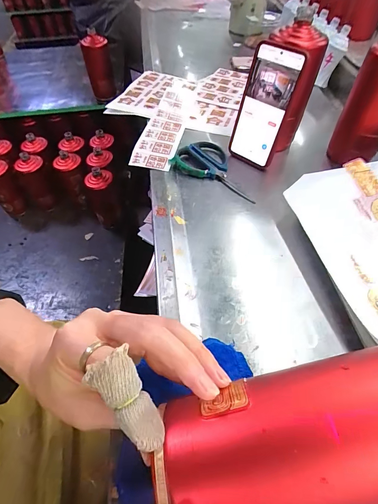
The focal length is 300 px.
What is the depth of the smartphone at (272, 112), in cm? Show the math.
Edges: (284, 46), (251, 165)
True size parallel to the image plane ≈ 19.6 cm
Size in the image = √((284 - 251)² + (165 - 46)²) = 123 px
Distance = focal length · true size / size in the image = 300 · 19.6 / 123 = 47.8 cm
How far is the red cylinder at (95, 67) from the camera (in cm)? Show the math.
Edges: (90, 31), (108, 101)
True size parallel to the image plane ≈ 24.0 cm
Size in the image = √((108 - 90)² + (101 - 31)²) = 72 px
Distance = focal length · true size / size in the image = 300 · 24.0 / 72 = 100.0 cm
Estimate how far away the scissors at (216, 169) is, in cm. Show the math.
Edges: (171, 165), (255, 202)
True size parallel to the image plane ≈ 15.3 cm
Size in the image = √((255 - 171)² + (202 - 165)²) = 92 px
Distance = focal length · true size / size in the image = 300 · 15.3 / 92 = 49.9 cm
